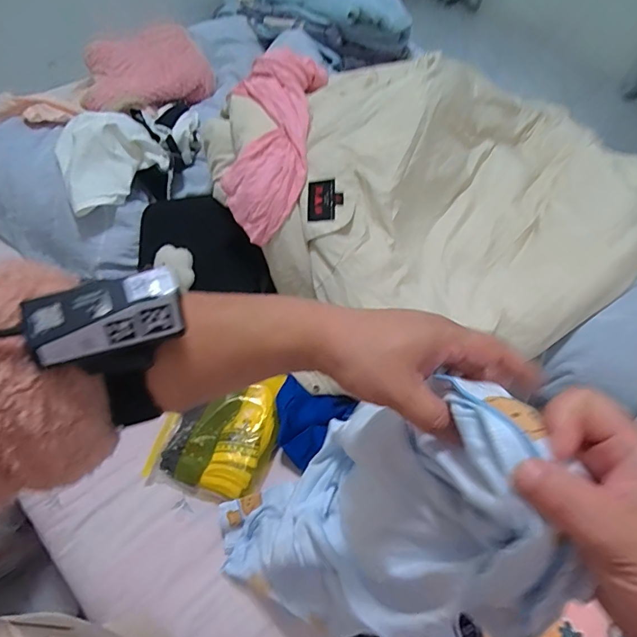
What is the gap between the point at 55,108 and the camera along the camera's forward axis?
1.02m

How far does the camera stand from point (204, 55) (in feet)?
4.01

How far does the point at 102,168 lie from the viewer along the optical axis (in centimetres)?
82.9

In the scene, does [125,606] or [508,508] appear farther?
[125,606]

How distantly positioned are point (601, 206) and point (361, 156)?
39.5cm

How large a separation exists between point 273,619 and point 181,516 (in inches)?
8.30

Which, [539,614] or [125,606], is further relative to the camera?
[125,606]

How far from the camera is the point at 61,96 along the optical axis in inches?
41.77

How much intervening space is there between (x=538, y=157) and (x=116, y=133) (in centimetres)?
79.1

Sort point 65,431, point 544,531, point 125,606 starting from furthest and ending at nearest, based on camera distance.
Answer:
point 125,606, point 65,431, point 544,531

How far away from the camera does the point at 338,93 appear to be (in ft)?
2.52

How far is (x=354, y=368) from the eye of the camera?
10.39 inches

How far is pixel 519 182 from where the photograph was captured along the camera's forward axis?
2.647 ft

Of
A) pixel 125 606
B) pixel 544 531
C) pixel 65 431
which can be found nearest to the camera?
pixel 544 531

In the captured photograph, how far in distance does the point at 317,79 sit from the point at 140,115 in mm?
408

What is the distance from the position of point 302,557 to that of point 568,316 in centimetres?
50.5

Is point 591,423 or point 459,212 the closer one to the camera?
point 591,423

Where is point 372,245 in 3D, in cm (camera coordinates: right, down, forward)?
(8.2, -11.0, 68.5)

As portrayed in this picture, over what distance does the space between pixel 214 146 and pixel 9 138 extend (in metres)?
0.47

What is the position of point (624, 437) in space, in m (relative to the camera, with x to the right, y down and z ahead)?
(0.141, 0.055, 0.208)

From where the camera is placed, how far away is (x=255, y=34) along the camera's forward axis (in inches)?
50.65

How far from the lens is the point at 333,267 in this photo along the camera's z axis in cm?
69.1

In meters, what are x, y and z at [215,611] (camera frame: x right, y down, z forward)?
(-0.151, 0.432, 0.666)
